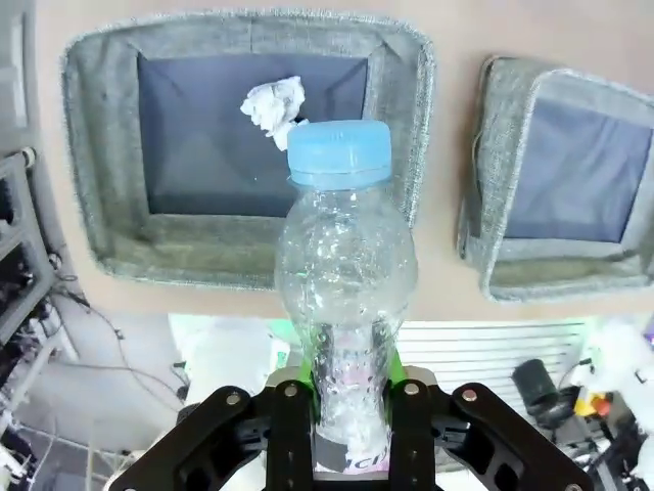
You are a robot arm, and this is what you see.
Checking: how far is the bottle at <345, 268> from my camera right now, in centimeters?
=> 9.5 cm
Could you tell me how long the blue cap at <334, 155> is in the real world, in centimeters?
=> 2.9 cm
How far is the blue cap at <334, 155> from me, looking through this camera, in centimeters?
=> 9.4 cm
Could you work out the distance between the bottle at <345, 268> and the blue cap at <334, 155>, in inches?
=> 1.2 in
